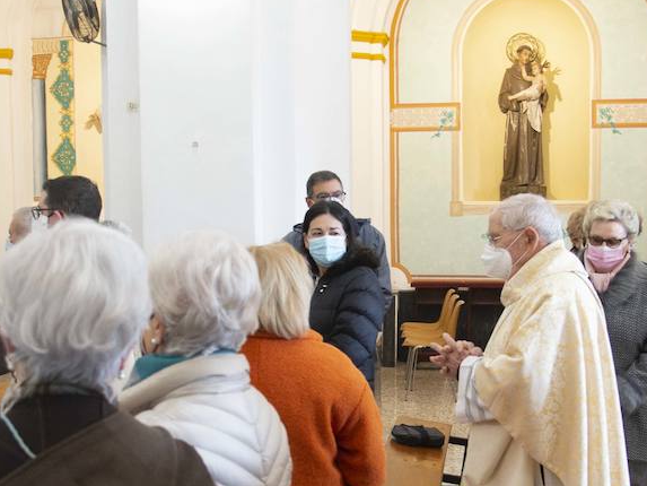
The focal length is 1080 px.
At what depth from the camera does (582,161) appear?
13.5 metres

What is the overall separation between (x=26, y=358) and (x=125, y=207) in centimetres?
555

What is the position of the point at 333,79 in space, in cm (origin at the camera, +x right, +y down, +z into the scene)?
(7, -107, 728)

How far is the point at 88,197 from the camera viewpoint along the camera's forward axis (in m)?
5.10

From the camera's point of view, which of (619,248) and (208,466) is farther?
(619,248)

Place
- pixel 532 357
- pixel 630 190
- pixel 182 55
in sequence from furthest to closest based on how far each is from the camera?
pixel 630 190
pixel 182 55
pixel 532 357

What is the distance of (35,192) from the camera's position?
13049 millimetres

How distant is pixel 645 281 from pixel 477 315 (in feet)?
28.4

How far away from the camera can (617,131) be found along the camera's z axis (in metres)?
13.3

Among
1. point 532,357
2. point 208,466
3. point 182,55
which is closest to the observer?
point 208,466

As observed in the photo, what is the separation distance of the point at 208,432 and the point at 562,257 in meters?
1.75

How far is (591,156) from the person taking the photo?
13449 mm

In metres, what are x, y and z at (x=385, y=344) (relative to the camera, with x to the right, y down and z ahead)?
(0.71, 1.16, 12.35)

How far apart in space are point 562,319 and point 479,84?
10887 mm

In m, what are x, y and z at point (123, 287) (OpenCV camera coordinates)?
(-0.29, 0.06, 1.55)

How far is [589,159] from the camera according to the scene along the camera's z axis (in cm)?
1345

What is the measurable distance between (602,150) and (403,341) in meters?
3.91

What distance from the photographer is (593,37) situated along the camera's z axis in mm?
13505

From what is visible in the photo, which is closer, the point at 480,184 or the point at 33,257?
the point at 33,257

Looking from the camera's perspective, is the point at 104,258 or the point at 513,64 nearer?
the point at 104,258

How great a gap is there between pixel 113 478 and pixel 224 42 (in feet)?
17.7

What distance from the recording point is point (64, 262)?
1528mm

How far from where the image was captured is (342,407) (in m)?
2.59
